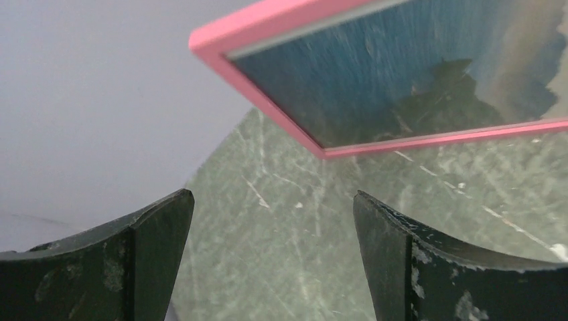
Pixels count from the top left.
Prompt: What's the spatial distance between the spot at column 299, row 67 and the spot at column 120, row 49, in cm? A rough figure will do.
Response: approx. 34 centimetres

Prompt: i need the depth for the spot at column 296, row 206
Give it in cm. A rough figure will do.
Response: approx. 53 centimetres

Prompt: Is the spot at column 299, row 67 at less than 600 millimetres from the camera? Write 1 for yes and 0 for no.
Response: 1

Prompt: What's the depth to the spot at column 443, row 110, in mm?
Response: approx. 369 millimetres

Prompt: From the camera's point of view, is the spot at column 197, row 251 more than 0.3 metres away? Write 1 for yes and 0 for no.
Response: 1

